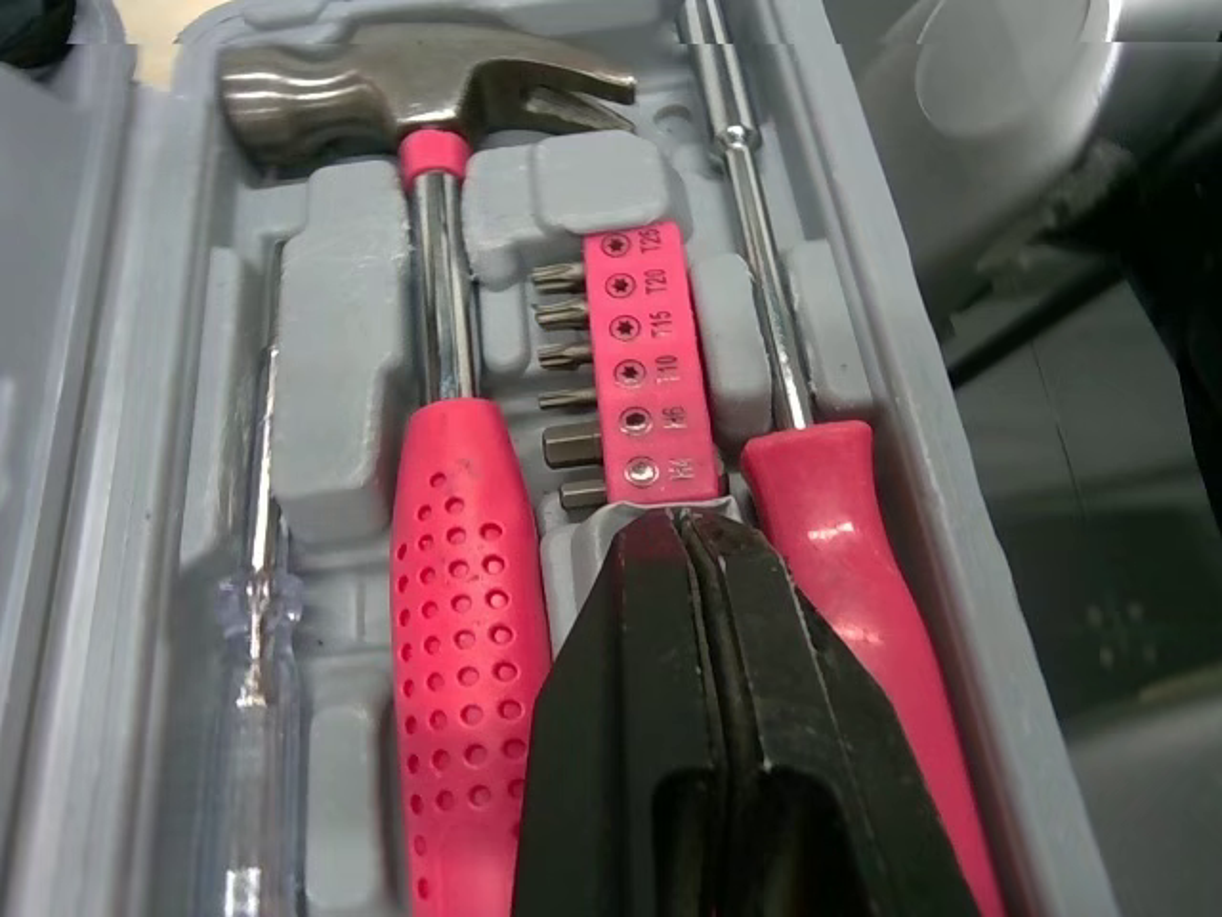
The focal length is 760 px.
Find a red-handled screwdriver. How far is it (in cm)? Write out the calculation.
Pixel: (812, 469)
Opposite edges: (750, 485), (871, 450)
Apparent size = sqrt((871 - 750)**2 + (485 - 450)**2) = 126 px
Real size ~ 1.7 cm
Depth = focal length * real size / apparent size = 760 * 1.7 / 126 = 10.3 cm
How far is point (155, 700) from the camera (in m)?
0.101
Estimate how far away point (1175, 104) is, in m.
0.220
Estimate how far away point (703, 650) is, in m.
0.066
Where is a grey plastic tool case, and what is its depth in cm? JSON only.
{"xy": [142, 228], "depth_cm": 12.4}
